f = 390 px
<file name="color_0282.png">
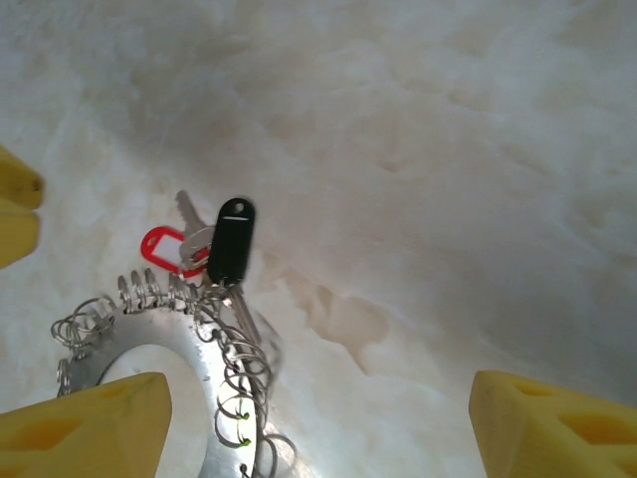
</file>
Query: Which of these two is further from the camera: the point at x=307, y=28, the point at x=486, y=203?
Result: Farther: the point at x=307, y=28
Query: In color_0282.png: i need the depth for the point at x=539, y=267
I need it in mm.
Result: The camera is 156 mm from the point at x=539, y=267.
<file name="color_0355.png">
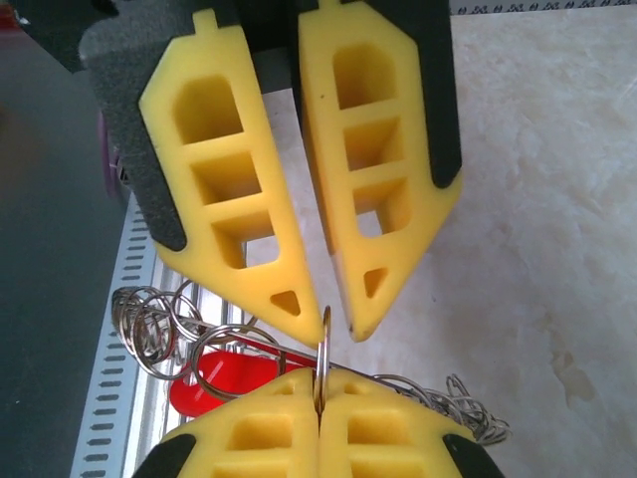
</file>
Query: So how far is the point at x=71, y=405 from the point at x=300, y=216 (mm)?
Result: Best guess: 262 mm.
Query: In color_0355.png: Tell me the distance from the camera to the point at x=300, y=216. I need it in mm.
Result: Close to 408 mm.
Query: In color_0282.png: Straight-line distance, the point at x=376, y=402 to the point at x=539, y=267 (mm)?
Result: Just about 88 mm.
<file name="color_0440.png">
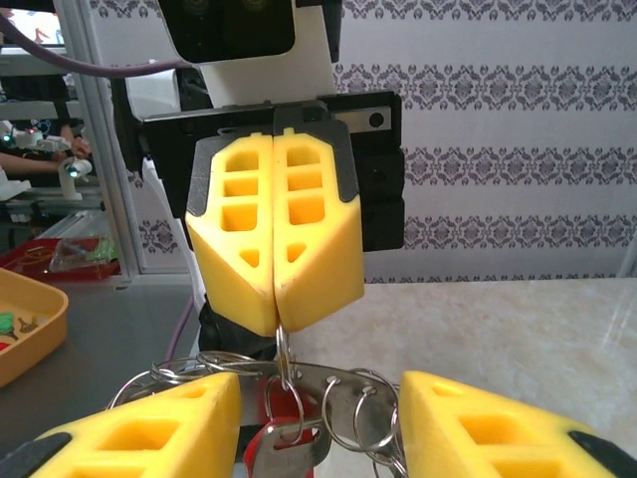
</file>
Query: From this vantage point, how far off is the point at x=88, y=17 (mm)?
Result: Approximately 580 mm.
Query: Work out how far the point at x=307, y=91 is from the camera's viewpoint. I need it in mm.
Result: Depth: 161 mm.
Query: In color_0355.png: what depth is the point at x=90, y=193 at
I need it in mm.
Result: It's 427 mm away.
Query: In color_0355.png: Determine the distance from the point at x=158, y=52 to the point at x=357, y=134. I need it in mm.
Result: Looks like 36 mm.
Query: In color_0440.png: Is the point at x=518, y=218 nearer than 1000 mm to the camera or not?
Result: yes
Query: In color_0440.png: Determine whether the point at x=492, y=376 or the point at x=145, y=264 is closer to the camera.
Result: The point at x=492, y=376, I think.
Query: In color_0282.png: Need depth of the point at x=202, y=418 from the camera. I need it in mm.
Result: 199 mm or so.
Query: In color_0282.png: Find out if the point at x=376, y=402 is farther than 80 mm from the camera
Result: yes
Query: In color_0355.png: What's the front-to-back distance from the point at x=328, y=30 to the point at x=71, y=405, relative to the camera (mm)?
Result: The point at x=71, y=405 is farther by 258 mm.
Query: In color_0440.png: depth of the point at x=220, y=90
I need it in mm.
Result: That's 160 mm.
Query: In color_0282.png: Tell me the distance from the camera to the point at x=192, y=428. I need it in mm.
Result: The camera is 200 mm from the point at x=192, y=428.
